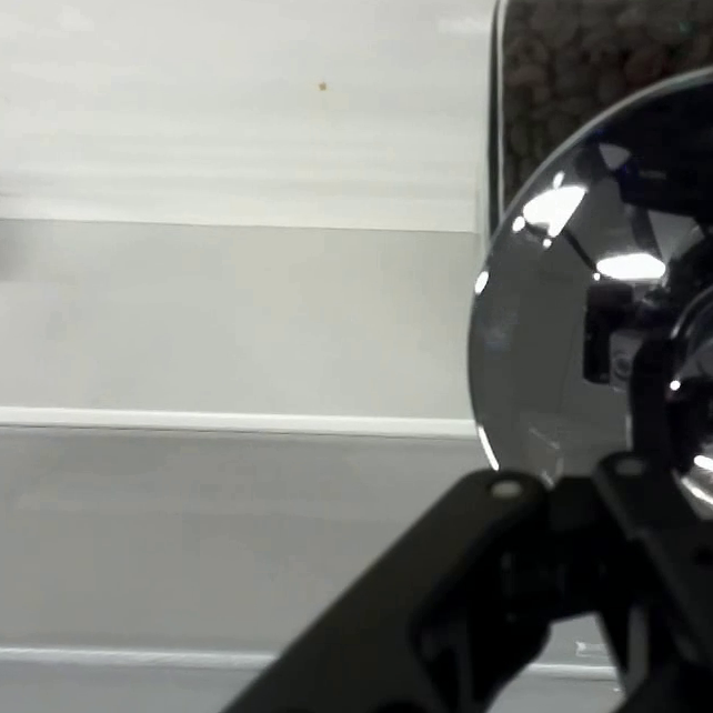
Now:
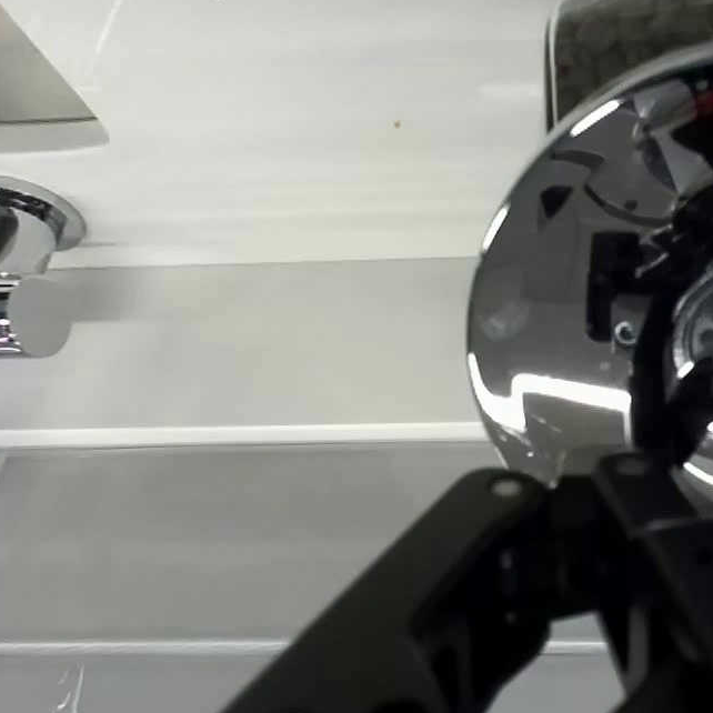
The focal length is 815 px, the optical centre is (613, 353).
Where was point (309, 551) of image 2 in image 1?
[217, 553]
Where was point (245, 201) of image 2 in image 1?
[150, 157]
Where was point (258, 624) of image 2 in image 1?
[158, 633]
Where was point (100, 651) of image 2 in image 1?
out of view
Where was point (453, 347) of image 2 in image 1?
[391, 335]
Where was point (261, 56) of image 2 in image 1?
out of view
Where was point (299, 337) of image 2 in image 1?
[212, 311]
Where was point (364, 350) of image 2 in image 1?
[286, 330]
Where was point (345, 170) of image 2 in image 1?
[265, 131]
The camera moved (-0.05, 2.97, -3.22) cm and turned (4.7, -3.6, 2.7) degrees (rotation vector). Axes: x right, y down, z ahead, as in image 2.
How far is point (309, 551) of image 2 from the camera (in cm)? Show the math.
In image 1: (217, 553)
Lens distortion: small
With the camera's turn undone = (217, 553) rotated by (-4.7, 3.6, -2.7) degrees = (281, 636)
Disparity in y = 636 - 551 = 85 px
Pixels from centre = 636 - 353 = 283 px
Depth = (focal length × move down - pixels from centre × move ahead) / disparity = (815 × 2.97 - 283 × (-3.22)) / 85 = (2420.55 - (-911.26)) / 85 = 3331.81 / 85 = 39.2 cm
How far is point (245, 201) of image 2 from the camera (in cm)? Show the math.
In image 1: (150, 157)
Lens distortion: small
With the camera's turn undone = (150, 157) rotated by (-4.7, 3.6, -2.7) degrees = (215, 251)
Disparity in y = 251 - 201 = 50 px
Pixels from centre = 251 - 353 = -102 px
Depth = (focal length × move down - pixels from centre × move ahead) / disparity = (815 × 2.97 - (-102) × (-3.22)) / 50 = (2420.55 - 328.44) / 50 = 2092.11 / 50 = 41.8 cm
